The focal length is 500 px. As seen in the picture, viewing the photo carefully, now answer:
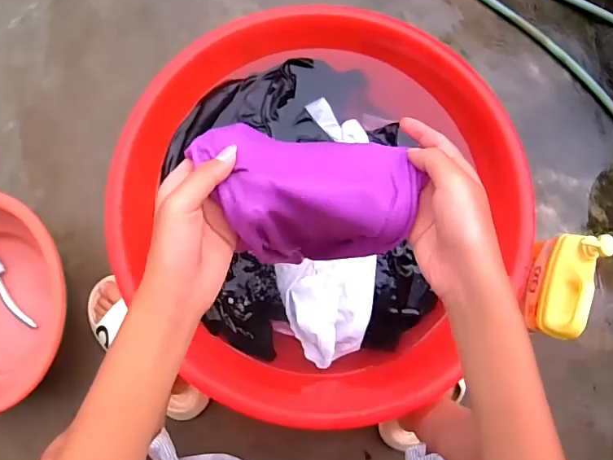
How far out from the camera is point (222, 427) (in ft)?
2.56

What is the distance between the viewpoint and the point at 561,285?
0.64 m

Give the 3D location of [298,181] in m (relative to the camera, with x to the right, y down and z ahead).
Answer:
(-0.004, -0.031, 0.318)

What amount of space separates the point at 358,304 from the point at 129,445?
1.554ft

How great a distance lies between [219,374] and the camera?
722 millimetres

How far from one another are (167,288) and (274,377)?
0.47 meters

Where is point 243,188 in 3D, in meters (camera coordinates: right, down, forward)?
(-0.040, -0.027, 0.323)

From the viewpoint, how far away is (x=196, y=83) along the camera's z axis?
2.308 ft

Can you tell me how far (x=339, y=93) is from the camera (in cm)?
77.3

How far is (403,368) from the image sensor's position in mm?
703

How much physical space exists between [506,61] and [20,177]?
3.100 ft

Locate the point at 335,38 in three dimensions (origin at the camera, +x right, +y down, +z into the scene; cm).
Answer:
(4.9, -28.5, 70.4)

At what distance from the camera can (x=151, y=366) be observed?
0.967ft

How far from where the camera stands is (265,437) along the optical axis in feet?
2.57

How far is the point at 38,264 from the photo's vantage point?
2.603 ft
